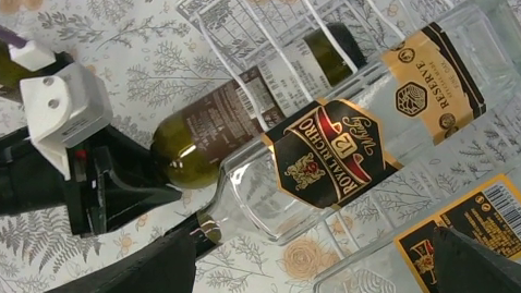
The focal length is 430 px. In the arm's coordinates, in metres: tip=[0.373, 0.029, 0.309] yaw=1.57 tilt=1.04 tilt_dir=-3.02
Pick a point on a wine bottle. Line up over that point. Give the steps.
Wine bottle: at (471, 59)
Where the gripper would land: (354, 245)
Gap right in the picture ≈ 0.072 m
Gap up in the picture ≈ 0.103 m
Picture right, in the arm's axes = (cos(yaw), sin(yaw)) = (cos(1.57), sin(1.57)) = (0.001, 1.000)
Picture up, in the arm's axes = (-sin(yaw), cos(yaw)) = (-1.000, 0.001)
Move = gap right × picture right + gap up × picture up = 0.072 × (0.001, 1.000) + 0.103 × (-1.000, 0.001) = (-0.103, 0.072) m
Target = tip + move = (0.373, 0.029) + (-0.103, 0.072) = (0.270, 0.101) m
Length of the move = √((-0.103)² + 0.072²) = 0.126 m
Lined up before moving (within 0.02 m)? 0.126 ≥ 0.02, so no
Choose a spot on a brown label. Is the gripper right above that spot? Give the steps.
Brown label: at (437, 92)
Where the gripper would land: (354, 245)
Gap right in the picture ≈ 0.052 m
Gap up in the picture ≈ 0.086 m
Picture right, in the arm's axes = (cos(yaw), sin(yaw)) = (cos(1.57), sin(1.57)) = (0.001, 1.000)
Picture up, in the arm's axes = (-sin(yaw), cos(yaw)) = (-1.000, 0.001)
Move = gap right × picture right + gap up × picture up = 0.052 × (0.001, 1.000) + 0.086 × (-1.000, 0.001) = (-0.086, 0.052) m
Target = tip + move = (0.373, 0.029) + (-0.086, 0.052) = (0.287, 0.081) m
Length of the move = √((-0.086)² + 0.052²) = 0.100 m
Lined up (within 0.02 m)? 0.100 ≥ 0.02, so no
